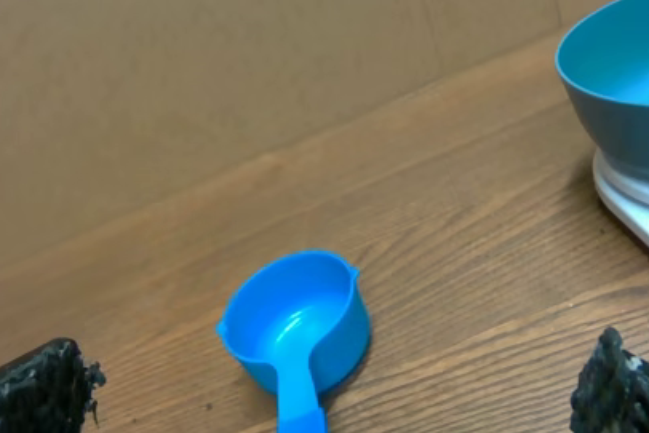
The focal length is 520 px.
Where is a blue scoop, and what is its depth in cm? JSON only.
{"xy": [293, 328], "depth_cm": 34.7}
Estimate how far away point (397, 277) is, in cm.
36.2
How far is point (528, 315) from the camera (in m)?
0.295
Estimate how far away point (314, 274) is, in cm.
34.2
